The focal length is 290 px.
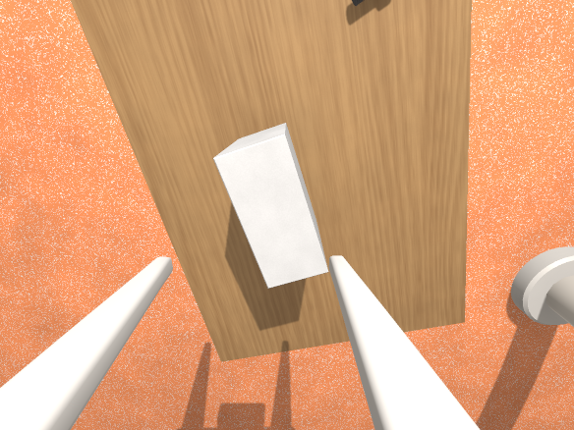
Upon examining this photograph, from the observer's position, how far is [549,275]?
0.290 metres

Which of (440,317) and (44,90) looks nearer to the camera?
(44,90)

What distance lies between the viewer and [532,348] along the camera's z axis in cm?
35.3

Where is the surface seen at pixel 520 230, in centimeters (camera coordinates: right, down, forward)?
(24.1, 1.6, 29.4)

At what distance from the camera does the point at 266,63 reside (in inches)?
9.42

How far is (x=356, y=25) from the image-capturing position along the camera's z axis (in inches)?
9.02

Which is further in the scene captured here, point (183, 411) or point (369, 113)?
point (183, 411)

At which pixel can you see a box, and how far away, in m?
(273, 205), 0.181 m

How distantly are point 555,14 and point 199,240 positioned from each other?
36.2 cm

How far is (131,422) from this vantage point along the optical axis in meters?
0.408

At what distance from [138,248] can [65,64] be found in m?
0.175

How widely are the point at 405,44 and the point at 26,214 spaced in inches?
15.31

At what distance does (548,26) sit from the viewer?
0.229 metres

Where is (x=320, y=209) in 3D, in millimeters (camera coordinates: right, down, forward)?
(34, -5, 286)

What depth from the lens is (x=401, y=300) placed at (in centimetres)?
32.7

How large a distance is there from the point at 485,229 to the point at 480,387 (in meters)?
0.239

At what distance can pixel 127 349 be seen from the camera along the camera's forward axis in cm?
35.6
